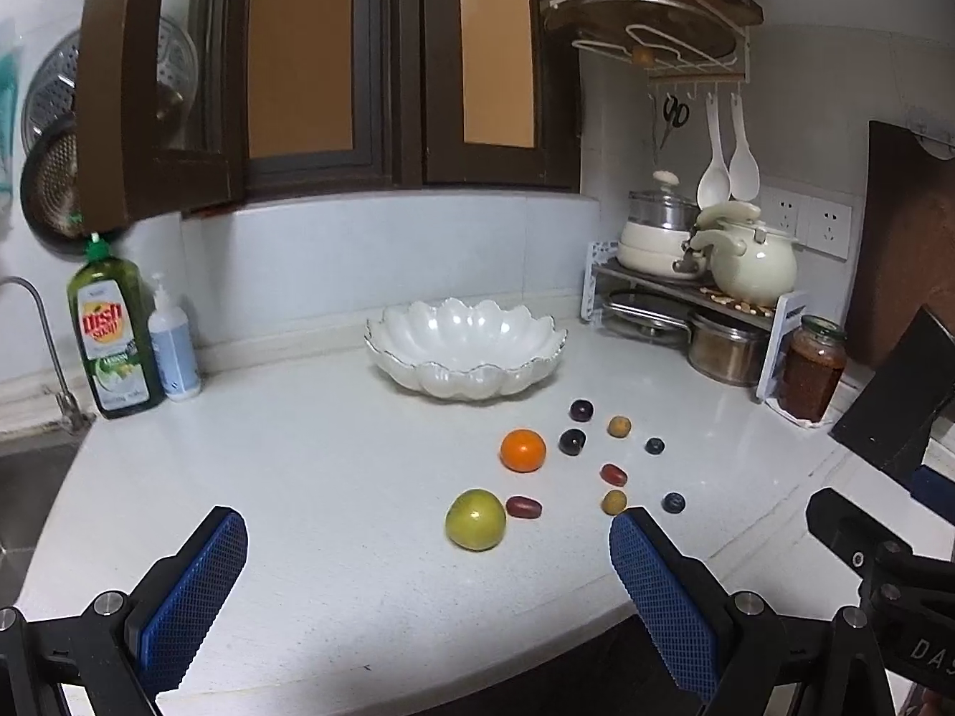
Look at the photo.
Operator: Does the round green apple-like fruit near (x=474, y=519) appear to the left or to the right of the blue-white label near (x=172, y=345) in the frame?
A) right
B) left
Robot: A)
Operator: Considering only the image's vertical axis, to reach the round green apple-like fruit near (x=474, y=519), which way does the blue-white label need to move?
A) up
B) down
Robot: B)
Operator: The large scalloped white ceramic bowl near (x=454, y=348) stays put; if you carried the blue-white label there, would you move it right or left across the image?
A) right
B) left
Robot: A)
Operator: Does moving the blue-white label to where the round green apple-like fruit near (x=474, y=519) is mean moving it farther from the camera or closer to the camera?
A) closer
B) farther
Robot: A)
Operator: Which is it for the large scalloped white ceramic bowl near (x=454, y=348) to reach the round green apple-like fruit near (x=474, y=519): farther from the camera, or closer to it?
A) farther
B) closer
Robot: B)
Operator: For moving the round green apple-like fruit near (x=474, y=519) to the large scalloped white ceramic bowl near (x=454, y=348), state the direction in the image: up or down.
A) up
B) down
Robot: A)
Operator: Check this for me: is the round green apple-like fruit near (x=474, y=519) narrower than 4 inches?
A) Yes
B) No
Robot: A)
